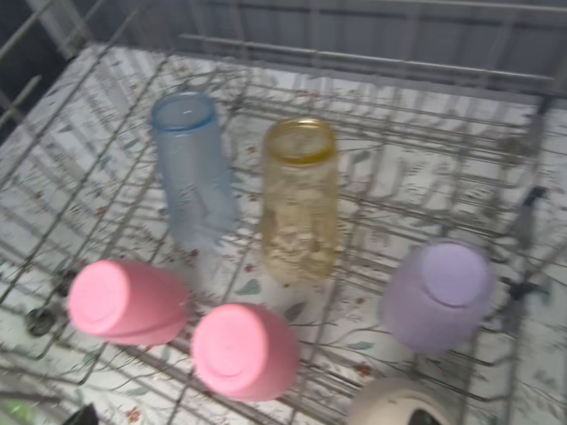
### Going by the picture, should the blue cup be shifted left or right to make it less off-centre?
right

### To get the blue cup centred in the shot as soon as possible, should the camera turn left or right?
left

